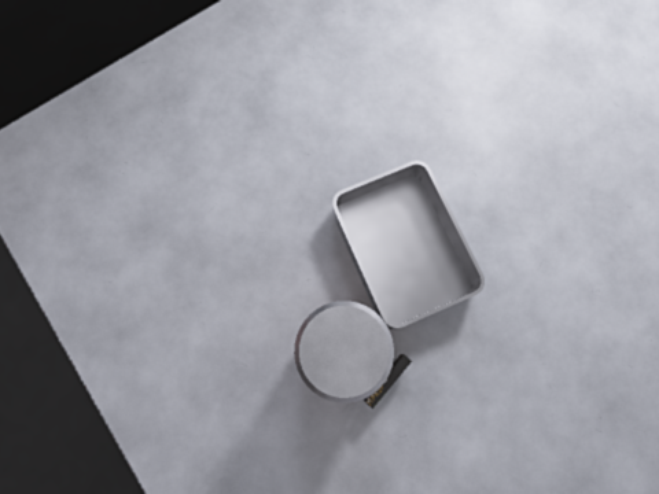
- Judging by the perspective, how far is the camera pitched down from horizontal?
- 78 degrees
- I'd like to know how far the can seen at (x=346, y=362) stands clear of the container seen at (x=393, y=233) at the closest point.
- 9 millimeters
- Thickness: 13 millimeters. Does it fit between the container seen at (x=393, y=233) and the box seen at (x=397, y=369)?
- Yes
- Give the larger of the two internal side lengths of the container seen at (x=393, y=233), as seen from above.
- 133 millimeters
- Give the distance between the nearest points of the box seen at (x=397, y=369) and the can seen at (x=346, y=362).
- 7 millimeters
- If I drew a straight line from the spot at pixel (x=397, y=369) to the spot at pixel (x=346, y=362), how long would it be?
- 96 millimeters
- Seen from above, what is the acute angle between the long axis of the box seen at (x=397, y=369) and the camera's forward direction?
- 44 degrees
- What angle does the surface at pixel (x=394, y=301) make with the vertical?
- 90 degrees
